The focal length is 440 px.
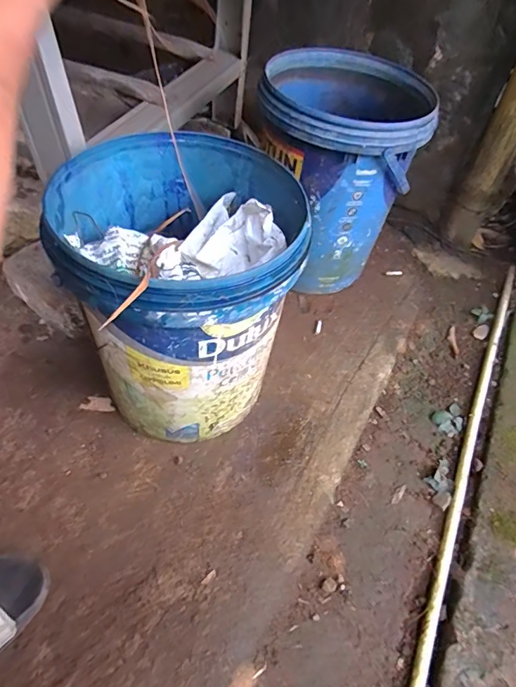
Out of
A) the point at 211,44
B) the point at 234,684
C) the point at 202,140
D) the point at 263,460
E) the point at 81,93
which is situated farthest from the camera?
the point at 211,44

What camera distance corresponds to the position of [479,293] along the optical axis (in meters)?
1.066

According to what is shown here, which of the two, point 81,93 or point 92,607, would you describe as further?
point 81,93

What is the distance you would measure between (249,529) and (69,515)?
260mm

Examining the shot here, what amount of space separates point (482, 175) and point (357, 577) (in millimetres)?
890

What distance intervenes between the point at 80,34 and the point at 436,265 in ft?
3.343

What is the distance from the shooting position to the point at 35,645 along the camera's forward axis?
1.766 feet

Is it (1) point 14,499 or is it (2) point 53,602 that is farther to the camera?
(1) point 14,499

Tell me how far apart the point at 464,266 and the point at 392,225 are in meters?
0.210

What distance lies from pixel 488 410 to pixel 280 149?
0.618 m

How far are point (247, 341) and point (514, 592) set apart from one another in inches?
20.55

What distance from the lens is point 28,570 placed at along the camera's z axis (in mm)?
564

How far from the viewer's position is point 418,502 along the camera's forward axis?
0.718 m

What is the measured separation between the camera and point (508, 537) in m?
0.680

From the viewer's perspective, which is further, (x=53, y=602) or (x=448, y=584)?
(x=448, y=584)

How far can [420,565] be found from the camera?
0.657 metres

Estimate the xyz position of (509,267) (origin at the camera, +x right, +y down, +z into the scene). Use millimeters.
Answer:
(637, -193, 1122)

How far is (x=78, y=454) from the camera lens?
69.7 cm

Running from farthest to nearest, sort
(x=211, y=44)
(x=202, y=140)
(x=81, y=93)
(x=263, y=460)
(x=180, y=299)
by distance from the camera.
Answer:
(x=211, y=44) → (x=81, y=93) → (x=263, y=460) → (x=202, y=140) → (x=180, y=299)

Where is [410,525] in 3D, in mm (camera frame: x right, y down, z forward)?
(240, 285, 695)

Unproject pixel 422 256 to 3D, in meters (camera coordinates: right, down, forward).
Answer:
(0.419, -0.221, 1.125)

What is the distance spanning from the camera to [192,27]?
1.057 m

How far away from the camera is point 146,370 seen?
1.820 feet
